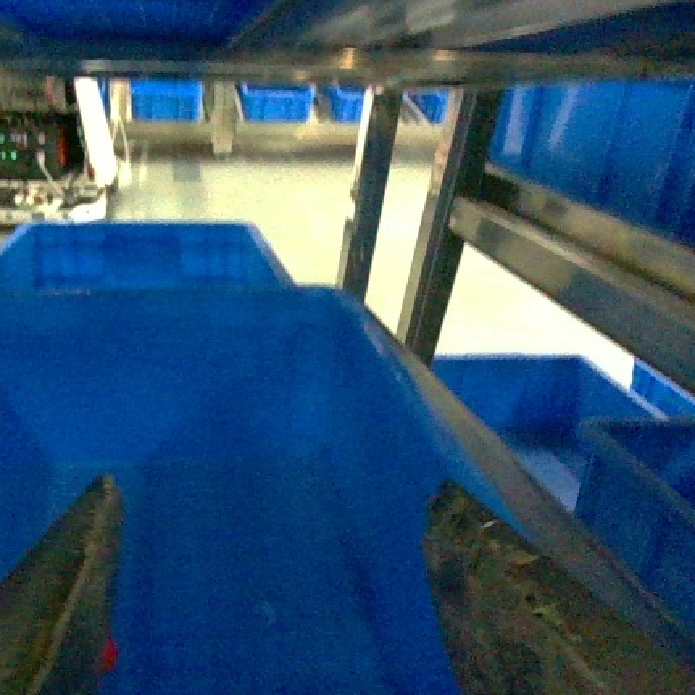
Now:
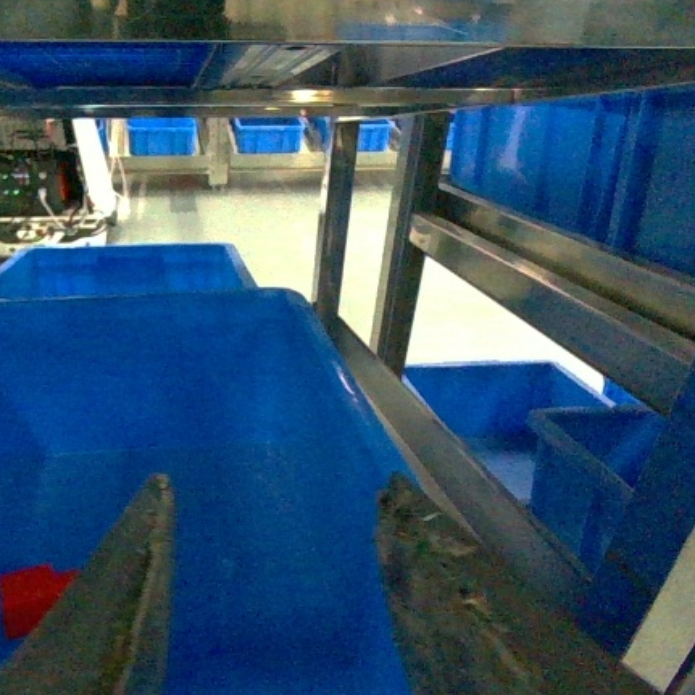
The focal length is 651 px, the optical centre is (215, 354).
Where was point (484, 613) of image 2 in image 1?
on the gripper
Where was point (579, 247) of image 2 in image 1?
[662, 247]
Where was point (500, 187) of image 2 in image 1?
[553, 173]
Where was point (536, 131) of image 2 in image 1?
[605, 110]
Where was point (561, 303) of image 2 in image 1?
[643, 312]
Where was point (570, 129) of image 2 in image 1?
[650, 111]
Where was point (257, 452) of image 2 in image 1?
[291, 467]
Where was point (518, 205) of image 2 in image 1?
[577, 194]
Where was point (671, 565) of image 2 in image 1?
out of view
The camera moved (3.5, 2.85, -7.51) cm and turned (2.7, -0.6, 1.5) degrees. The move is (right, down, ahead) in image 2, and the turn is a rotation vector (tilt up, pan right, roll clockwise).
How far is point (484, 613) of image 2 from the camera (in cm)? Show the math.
Same point in image 1: it moves with the camera, so can't triangulate
Depth ≈ 7.1 cm
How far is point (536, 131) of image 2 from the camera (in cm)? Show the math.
Same point in image 1: (605, 110)
Lens distortion: small
With the camera's turn undone = (605, 110) rotated by (-2.7, 0.6, -1.5) degrees = (602, 133)
Disparity in x = 602 - 536 = 66 px
Pixels from centre = 602 - 215 = 387 px
Depth = (focal length · move right - pixels from centre · move ahead) / disparity = (651 · 3.5 - 387 · (-7.51)) / 66 = (2278.5 - (-2906.37)) / 66 = 5184.87 / 66 = 78.6 cm
